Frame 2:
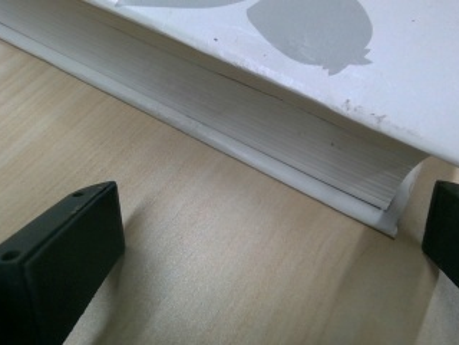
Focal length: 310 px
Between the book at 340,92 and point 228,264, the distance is 2 inches.
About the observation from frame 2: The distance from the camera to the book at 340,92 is 3 inches.
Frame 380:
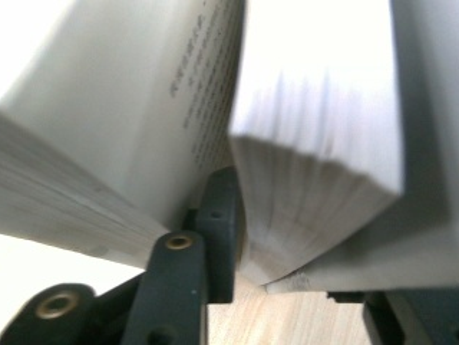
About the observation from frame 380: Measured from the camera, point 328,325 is 8 inches away.
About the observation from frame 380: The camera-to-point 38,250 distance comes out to 9 inches.
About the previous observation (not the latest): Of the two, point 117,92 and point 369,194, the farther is point 117,92.
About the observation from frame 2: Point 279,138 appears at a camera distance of 4 inches.
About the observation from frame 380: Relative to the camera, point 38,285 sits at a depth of 9 inches.
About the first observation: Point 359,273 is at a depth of 4 inches.
